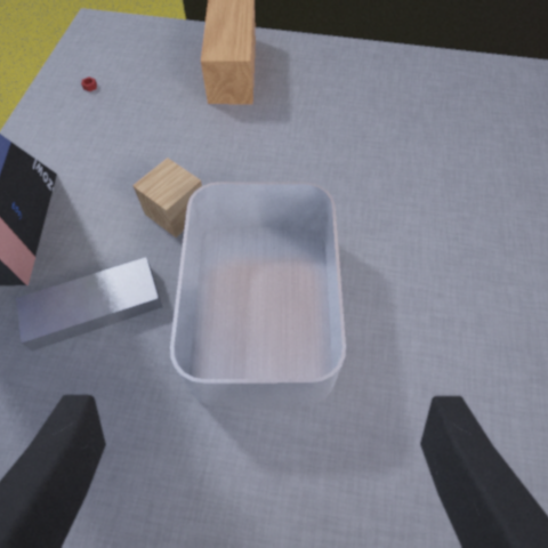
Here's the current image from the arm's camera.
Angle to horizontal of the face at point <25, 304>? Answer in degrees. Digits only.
0
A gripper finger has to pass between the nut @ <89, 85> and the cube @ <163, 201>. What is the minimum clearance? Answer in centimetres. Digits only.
12
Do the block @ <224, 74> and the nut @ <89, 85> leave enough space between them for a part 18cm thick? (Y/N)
N
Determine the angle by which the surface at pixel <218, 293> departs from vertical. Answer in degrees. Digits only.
90
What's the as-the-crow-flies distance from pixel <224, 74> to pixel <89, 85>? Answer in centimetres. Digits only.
10
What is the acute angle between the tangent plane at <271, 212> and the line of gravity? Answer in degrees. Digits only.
0
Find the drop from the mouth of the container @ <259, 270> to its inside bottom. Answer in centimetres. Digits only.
4
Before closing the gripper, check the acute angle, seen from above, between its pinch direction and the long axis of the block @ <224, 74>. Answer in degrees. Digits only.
90
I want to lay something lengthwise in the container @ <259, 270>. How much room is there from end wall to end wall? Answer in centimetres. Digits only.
11
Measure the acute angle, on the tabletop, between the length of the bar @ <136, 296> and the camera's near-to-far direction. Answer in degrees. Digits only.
70
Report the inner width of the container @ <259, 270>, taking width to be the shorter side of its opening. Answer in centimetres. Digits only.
7
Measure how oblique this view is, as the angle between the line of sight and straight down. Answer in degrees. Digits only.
29
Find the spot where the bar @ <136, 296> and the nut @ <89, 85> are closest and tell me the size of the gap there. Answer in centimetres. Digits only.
16
